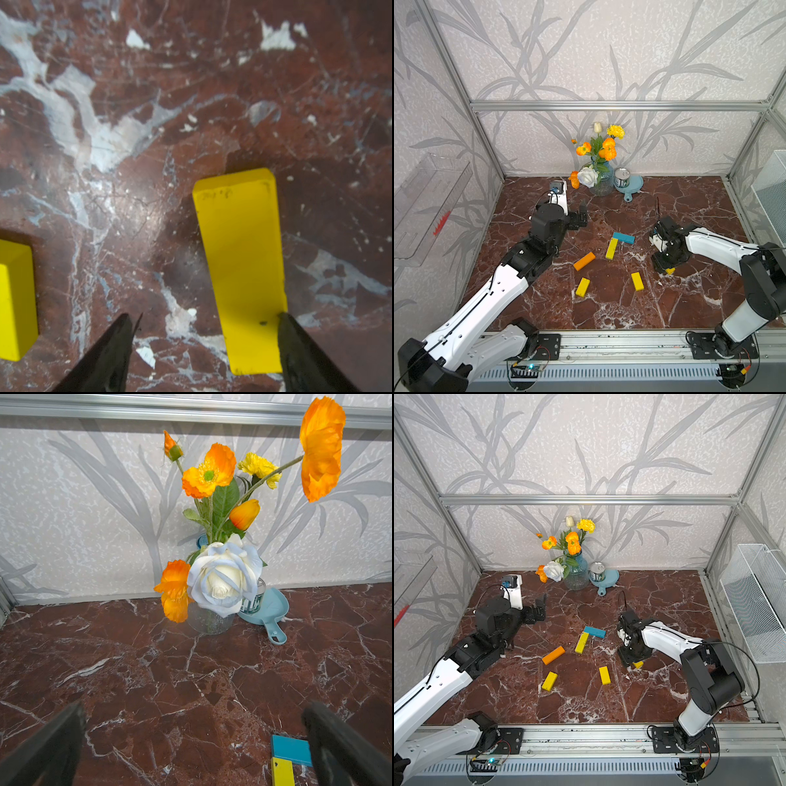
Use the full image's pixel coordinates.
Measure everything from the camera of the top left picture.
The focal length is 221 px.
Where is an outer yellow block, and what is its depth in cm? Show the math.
Position in the image: (243, 265)
Edges: (212, 281), (284, 267)
Span in pixels = √((284 - 212)² + (281 - 267)²) = 73 px
Real span ≈ 3.0 cm
Depth = focal length × real span / span in pixels = 221 × 3.0 / 73 = 9.1 cm
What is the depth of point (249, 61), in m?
0.08
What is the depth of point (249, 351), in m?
0.10
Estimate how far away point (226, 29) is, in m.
0.08
